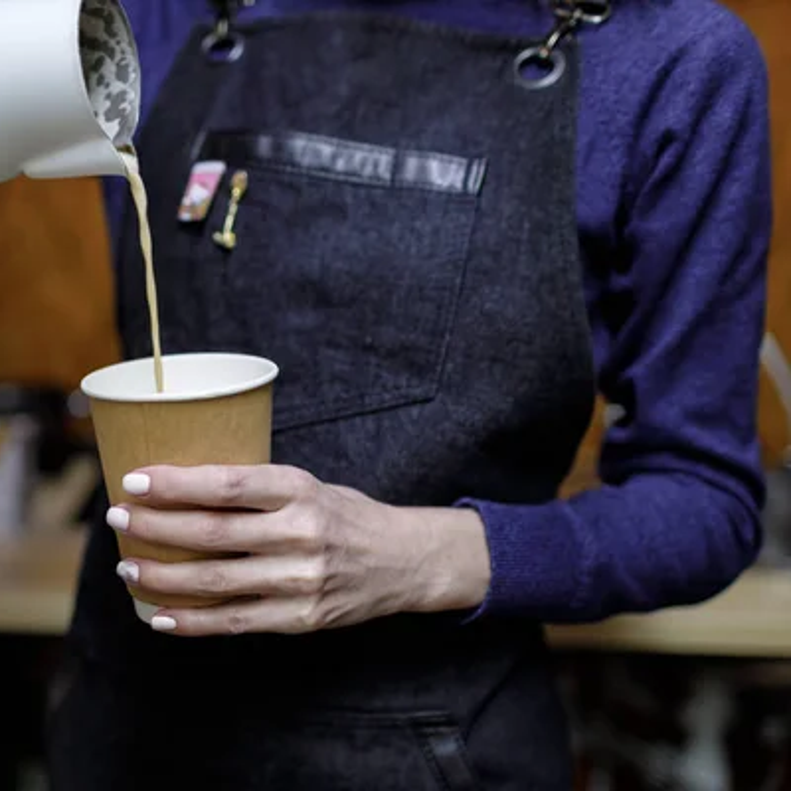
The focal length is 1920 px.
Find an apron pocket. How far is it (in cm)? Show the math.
Position in the image: (335, 265)
Endpoints: (196, 155), (449, 329)
Span in pixels = sqrt((449 - 196)^2 + (329 - 155)^2) = 307 px
Physical span: about 16.0 cm
Depth = focal length * physical span / span in pixels = 1920 * 16.0 / 307 = 100.1 cm
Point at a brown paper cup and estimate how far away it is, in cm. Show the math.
Position in the image: (178, 432)
Endpoints: (137, 612), (212, 354)
Span in pixels = sqrt((212 - 137)^2 + (612 - 354)^2) = 269 px
Physical span: about 11.7 cm
Depth = focal length * physical span / span in pixels = 1920 * 11.7 / 269 = 83.5 cm
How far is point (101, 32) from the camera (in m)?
0.947
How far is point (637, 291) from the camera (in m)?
0.979
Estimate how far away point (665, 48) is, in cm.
96.9
